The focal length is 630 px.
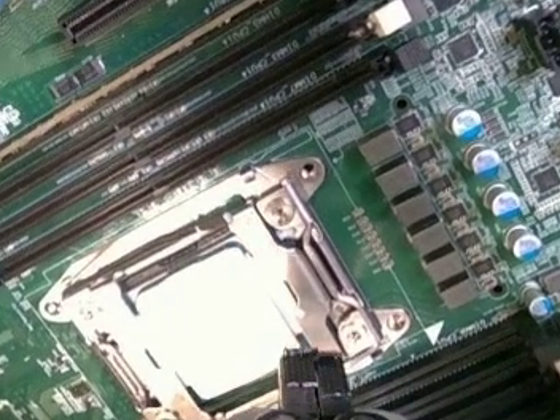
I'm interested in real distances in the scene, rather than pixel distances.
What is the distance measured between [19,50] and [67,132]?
0.087ft

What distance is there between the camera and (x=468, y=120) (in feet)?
0.550

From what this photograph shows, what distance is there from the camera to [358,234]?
189mm

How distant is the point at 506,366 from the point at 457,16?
0.352 ft

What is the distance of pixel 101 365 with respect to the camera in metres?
0.208

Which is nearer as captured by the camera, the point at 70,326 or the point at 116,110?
the point at 116,110

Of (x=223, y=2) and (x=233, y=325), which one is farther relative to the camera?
(x=233, y=325)

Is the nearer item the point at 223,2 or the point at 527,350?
the point at 223,2

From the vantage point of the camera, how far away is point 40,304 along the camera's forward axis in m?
0.200

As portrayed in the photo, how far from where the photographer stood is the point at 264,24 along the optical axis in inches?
6.63

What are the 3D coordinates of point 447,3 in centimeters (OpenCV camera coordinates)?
(4.4, -5.5, 16.4)

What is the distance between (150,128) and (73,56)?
29 millimetres

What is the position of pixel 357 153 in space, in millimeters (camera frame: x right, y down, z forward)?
(22, -16, 180)

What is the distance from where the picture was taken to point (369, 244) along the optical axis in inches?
7.47

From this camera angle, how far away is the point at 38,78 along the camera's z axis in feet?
0.576

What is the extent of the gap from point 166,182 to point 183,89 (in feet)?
0.091

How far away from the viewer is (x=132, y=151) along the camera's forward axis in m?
0.179

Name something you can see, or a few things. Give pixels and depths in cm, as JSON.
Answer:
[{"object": "cpu", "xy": [212, 320], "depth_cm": 19.2}]
